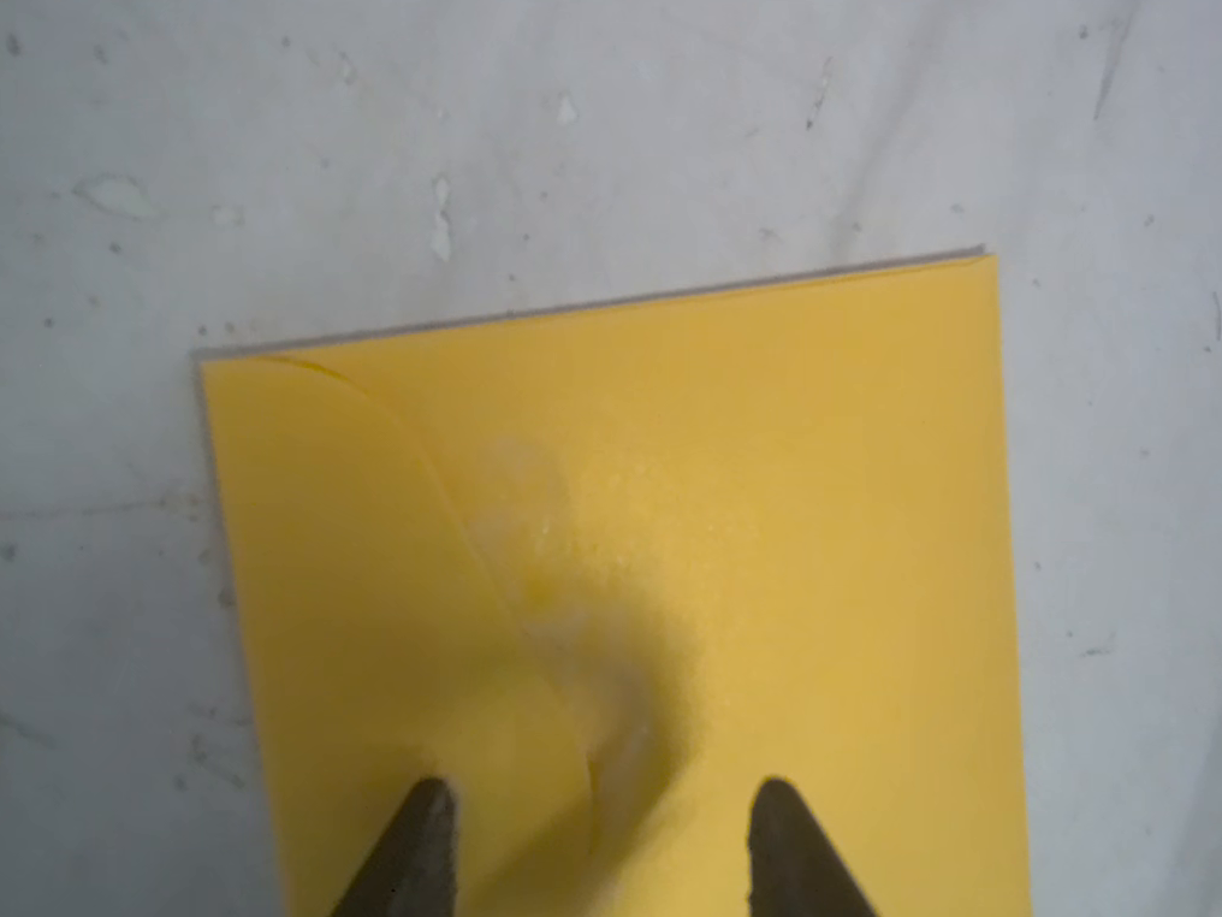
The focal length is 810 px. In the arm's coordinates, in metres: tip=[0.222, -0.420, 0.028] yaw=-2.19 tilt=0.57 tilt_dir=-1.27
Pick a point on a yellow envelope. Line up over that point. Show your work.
Yellow envelope: pixel (724, 531)
Going straight down, the gripper lands at: (583, 781)
Offset right in the picture ~ 0.020 m
Offset up in the picture ~ 0.028 m
Picture right, in the arm's axes = (cos(yaw), sin(yaw)) = (cos(-2.19), sin(-2.19)) = (-0.580, -0.814)
Picture up, in the arm's axes = (-sin(yaw), cos(yaw)) = (0.814, -0.580)
Move = offset right * picture right + offset up * picture up = 0.020 * (-0.580, -0.814) + 0.028 * (0.814, -0.580) = (0.011, -0.033) m
Target = tip + move = (0.222, -0.420) + (0.011, -0.033) = (0.233, -0.453) m
Length of the move = sqrt(0.011**2 + (-0.033)**2) = 0.035 m
Lined up already (within 0.02 m)? 0.035 >= 0.02, so no
